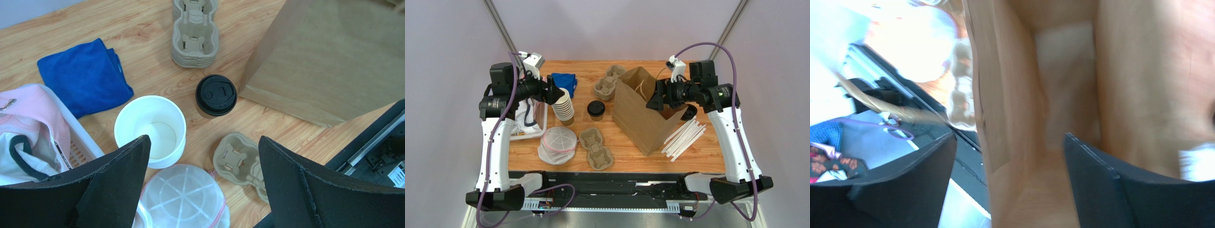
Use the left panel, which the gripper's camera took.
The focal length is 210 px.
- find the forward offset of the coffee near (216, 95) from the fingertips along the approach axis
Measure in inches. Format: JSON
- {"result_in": 8.6}
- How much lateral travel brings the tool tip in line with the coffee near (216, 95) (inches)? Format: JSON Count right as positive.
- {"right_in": 0.8}
